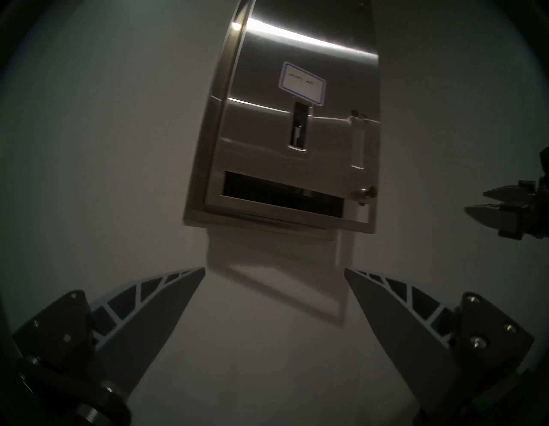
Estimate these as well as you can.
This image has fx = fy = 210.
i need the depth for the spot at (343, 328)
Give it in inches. The depth is 20.8 inches.
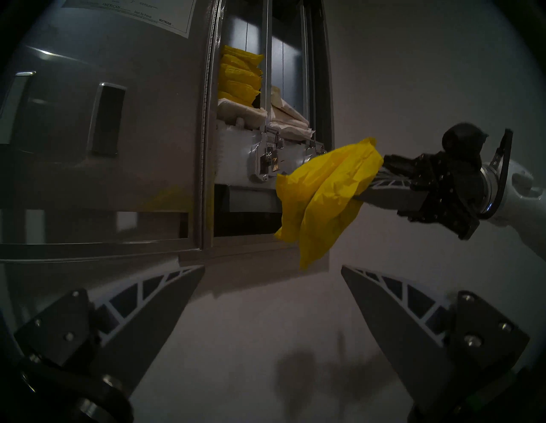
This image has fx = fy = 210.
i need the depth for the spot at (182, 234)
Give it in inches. The depth is 11.4 inches.
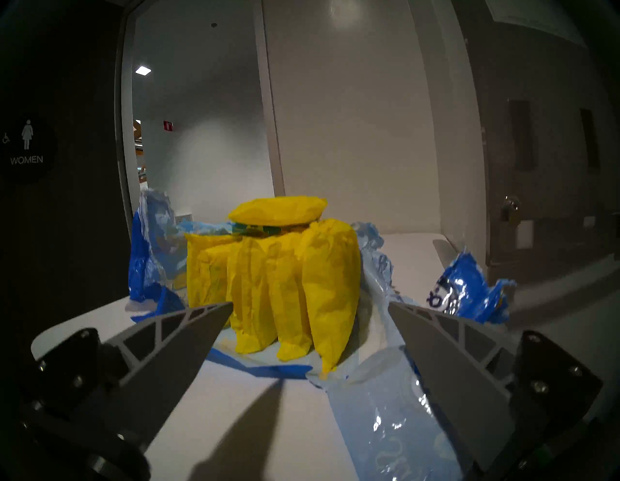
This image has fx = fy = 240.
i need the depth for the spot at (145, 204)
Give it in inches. The depth is 8.1 inches.
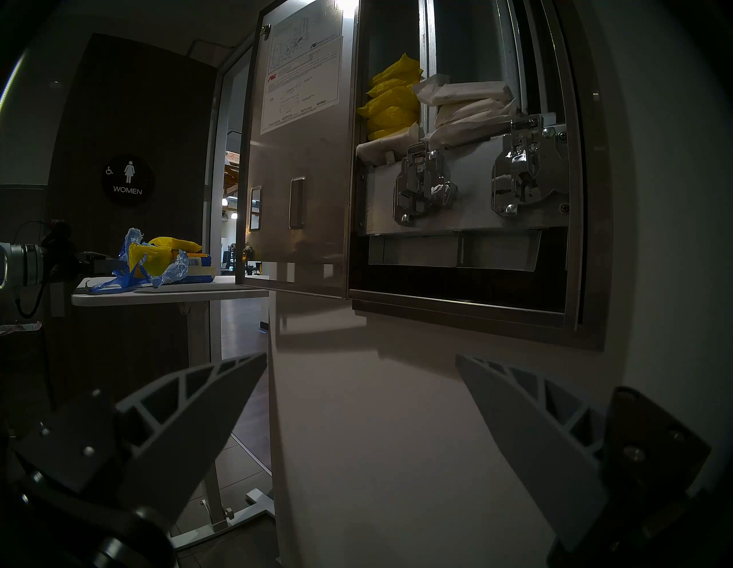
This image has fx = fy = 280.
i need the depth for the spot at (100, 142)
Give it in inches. The depth is 47.4 inches.
